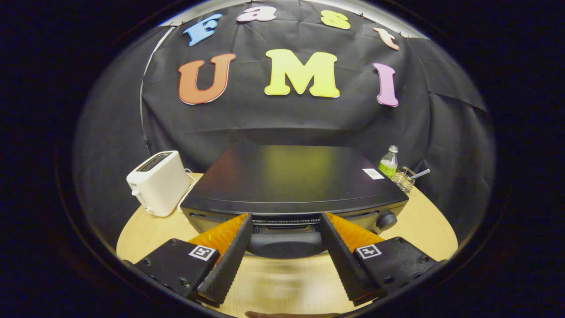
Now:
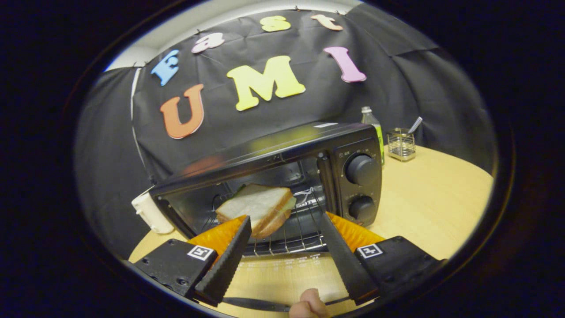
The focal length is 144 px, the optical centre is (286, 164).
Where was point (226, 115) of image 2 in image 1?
[250, 94]
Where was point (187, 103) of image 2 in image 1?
[211, 70]
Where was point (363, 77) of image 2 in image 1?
[396, 104]
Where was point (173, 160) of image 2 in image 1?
[177, 126]
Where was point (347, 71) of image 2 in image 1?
[384, 92]
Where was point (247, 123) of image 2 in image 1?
[270, 109]
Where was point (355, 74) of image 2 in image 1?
[391, 98]
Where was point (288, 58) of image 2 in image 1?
[334, 58]
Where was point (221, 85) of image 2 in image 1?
[255, 61]
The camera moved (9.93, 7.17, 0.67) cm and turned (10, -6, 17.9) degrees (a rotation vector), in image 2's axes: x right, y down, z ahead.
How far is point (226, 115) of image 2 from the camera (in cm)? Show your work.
Match in image 1: (250, 94)
Lens distortion: too large to triangulate
Depth by eye ≈ 57.3 cm
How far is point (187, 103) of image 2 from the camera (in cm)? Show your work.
Match in image 1: (211, 70)
Lens distortion: too large to triangulate
Depth by eye ≈ 54.6 cm
